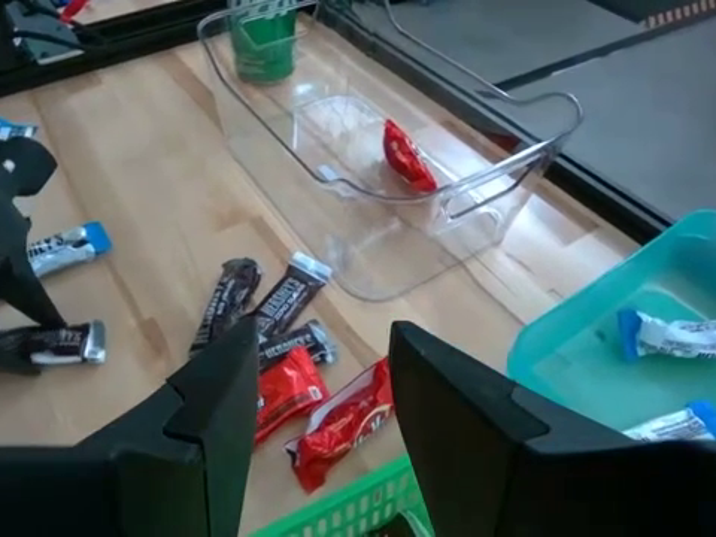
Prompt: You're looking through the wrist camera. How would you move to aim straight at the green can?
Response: Left: 36 mm, then up: 108 mm.

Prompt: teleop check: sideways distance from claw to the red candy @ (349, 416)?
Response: Right: 21 mm.

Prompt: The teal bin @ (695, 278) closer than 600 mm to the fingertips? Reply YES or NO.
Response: YES.

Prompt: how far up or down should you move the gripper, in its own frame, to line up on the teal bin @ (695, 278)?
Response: Down: 65 mm.

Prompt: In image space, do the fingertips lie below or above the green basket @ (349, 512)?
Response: Above.

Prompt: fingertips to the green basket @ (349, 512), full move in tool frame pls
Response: Right: 15 mm, then down: 120 mm, then forward: 65 mm.

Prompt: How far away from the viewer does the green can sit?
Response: 451 mm.

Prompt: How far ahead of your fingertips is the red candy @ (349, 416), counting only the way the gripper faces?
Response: 123 mm.

